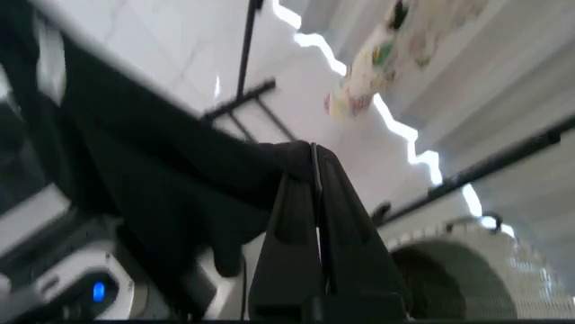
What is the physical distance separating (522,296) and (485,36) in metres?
0.788

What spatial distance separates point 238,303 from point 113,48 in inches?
43.63

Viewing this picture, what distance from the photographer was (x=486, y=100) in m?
1.028

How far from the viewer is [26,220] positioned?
0.447 m

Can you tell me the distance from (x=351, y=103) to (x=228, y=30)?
1.055 meters

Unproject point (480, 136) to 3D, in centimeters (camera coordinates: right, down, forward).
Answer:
(75.1, -9.5, 110.6)

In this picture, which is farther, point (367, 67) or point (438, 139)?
point (438, 139)

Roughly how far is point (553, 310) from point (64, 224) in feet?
3.575

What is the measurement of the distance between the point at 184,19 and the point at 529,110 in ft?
4.633

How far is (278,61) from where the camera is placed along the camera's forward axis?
1.356 metres

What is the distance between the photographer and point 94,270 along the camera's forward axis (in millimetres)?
457

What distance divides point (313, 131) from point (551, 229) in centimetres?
98.1

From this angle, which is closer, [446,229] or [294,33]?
[446,229]

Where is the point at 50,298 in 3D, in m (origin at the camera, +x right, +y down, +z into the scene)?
(-0.350, 0.205, 0.427)

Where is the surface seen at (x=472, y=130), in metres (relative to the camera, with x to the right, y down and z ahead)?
(0.728, -0.118, 1.120)

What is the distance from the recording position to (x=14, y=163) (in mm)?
468

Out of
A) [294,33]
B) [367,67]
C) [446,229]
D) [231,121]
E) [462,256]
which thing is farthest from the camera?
[294,33]

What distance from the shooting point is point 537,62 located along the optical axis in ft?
2.851

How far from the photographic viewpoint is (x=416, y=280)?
1.003 metres

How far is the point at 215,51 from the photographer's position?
1293 millimetres

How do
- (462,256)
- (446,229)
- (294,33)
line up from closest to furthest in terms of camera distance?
(446,229) < (462,256) < (294,33)

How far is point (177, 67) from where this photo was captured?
1214 mm

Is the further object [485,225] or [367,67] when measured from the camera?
[485,225]
